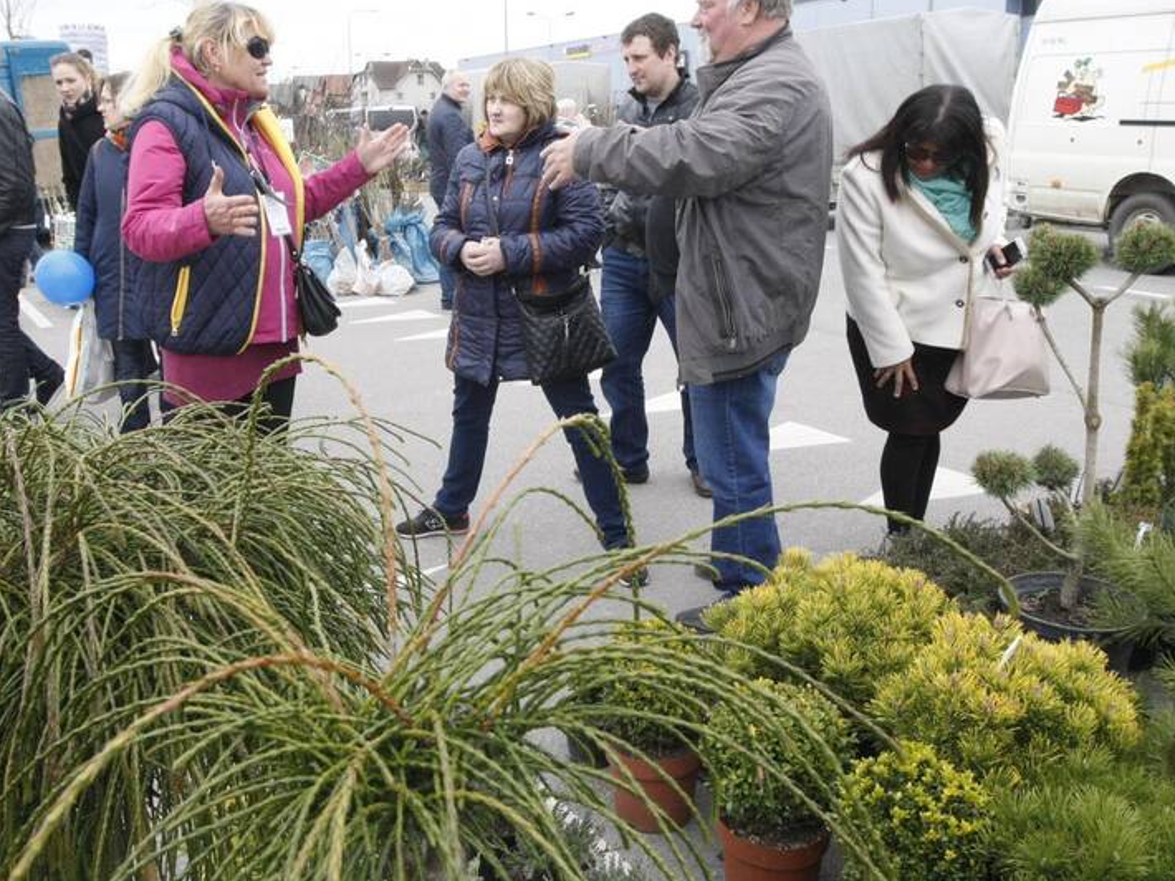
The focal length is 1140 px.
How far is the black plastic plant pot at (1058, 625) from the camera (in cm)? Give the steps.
Edges: (1011, 584), (1135, 642)
Actual span ≈ 34.8 cm
Span in the image = √((1135 − 1011)² + (642 − 584)²) = 137 px
Distance from the camera = focal length × actual span ÷ span in the image = 1140 × 34.8 ÷ 137 = 289.6 cm
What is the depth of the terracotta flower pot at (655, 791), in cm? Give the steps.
Edges: (610, 771), (699, 771)
Actual span ≈ 20.2 cm
Span in the image = 699 − 610 = 89 px
Distance from the camera = focal length × actual span ÷ span in the image = 1140 × 20.2 ÷ 89 = 258.7 cm
